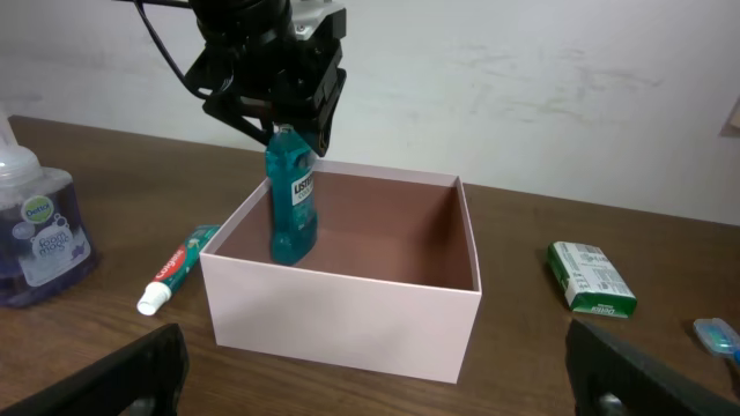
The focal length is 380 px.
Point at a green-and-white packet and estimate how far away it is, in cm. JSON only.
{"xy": [592, 277], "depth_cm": 36.6}
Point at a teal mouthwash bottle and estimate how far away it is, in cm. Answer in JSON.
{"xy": [291, 208], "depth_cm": 35.7}
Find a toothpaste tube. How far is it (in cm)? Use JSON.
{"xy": [179, 268], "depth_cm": 35.7}
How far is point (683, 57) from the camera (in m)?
0.472
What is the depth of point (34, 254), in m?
0.315
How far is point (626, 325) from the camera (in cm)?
35.1
